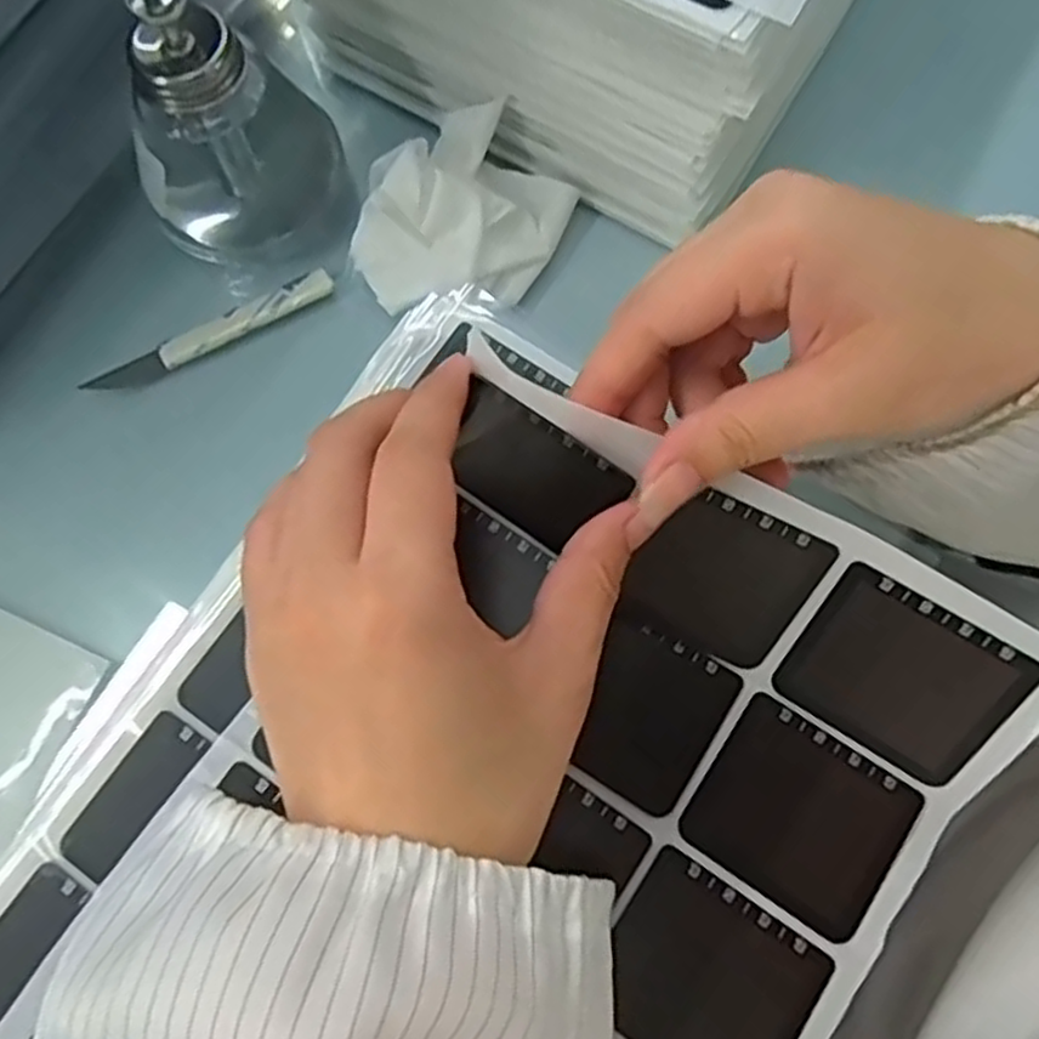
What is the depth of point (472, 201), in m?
0.324
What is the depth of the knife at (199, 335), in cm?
34.7
